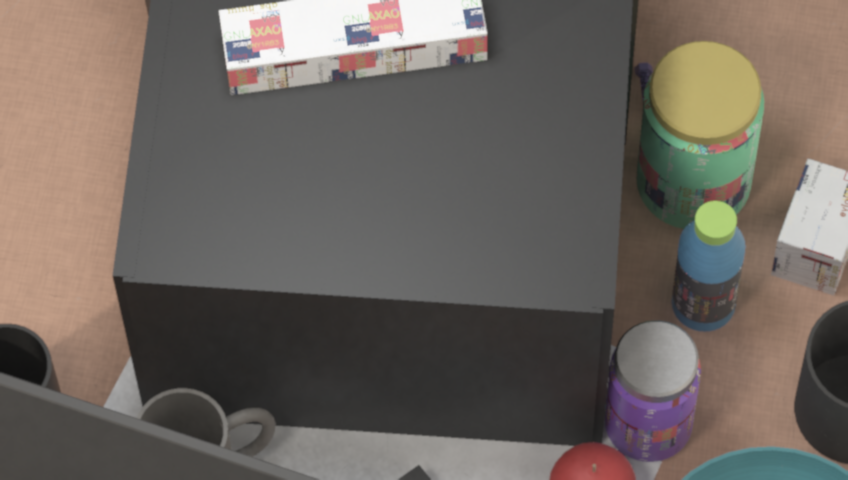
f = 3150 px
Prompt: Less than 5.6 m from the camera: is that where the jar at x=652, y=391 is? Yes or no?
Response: yes

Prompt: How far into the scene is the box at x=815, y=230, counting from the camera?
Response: 2.38 m

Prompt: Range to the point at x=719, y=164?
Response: 2.35 m

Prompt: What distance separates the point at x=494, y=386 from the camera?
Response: 2.28 m

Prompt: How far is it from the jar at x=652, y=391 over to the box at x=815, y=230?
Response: 0.22 m

